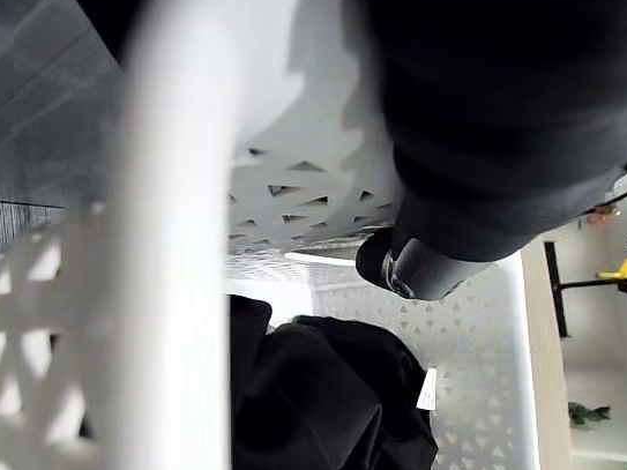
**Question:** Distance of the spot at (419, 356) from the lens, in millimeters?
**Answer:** About 247 millimeters.

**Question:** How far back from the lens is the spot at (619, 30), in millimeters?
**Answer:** 41 millimeters, roughly.

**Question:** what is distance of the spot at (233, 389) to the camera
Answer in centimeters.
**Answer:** I'd estimate 11.1 centimeters.

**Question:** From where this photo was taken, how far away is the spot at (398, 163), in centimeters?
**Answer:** About 7.6 centimeters from the camera.

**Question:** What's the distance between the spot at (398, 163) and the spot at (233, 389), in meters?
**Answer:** Just about 0.086 meters.

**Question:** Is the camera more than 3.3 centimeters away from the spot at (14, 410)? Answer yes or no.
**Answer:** yes

